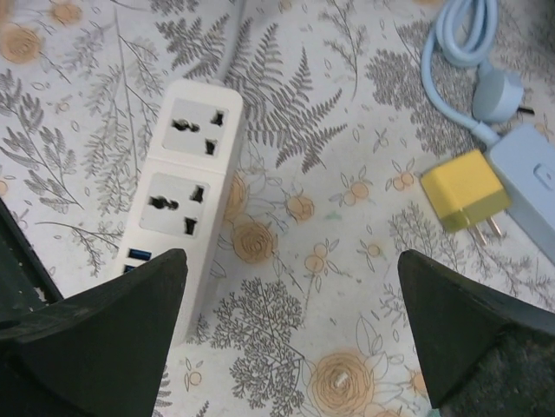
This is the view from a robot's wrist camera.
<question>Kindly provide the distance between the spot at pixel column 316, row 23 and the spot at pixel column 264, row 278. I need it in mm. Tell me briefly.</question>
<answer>198 millimetres</answer>
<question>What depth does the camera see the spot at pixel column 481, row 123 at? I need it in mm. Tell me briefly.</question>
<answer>Roughly 260 millimetres from the viewpoint.</answer>
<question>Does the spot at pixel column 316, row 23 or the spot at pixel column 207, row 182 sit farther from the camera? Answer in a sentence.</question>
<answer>I'd go with the spot at pixel column 316, row 23.</answer>
